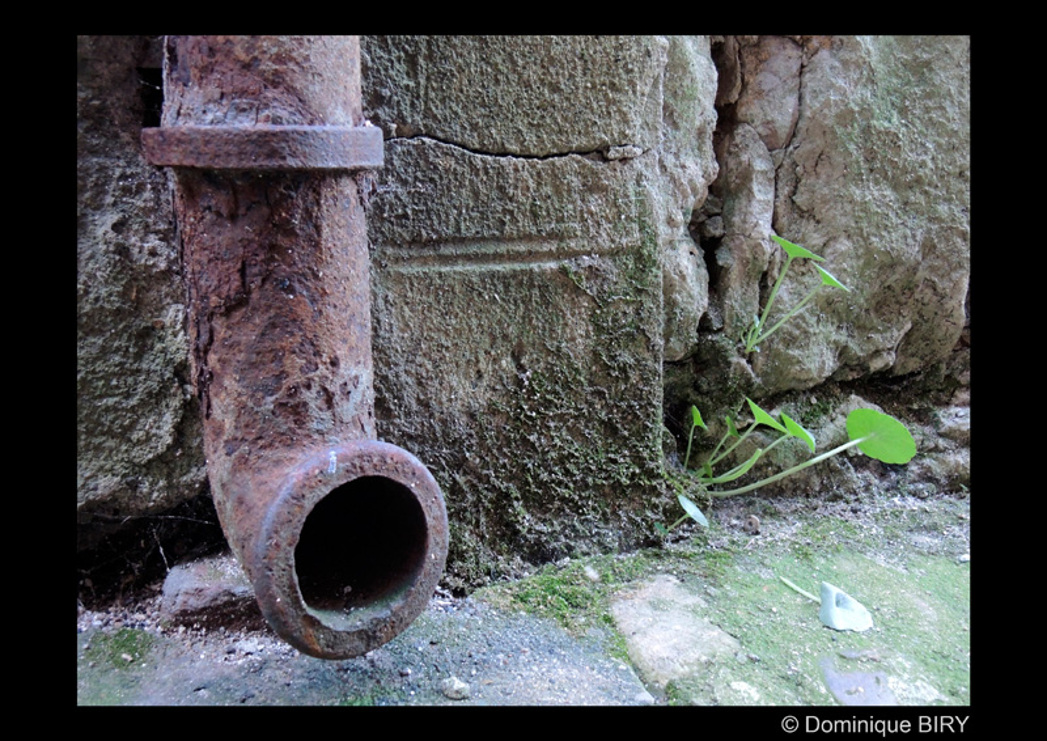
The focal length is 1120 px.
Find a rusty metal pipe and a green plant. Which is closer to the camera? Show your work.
Rusty metal pipe: at (295, 335), depth ≈ 53.0 cm
Green plant: at (860, 436), depth ≈ 70.3 cm
Depths: 53.0 < 70.3
Closer: rusty metal pipe
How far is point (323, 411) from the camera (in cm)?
53.9
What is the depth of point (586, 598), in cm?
66.4
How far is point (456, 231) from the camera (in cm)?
65.2
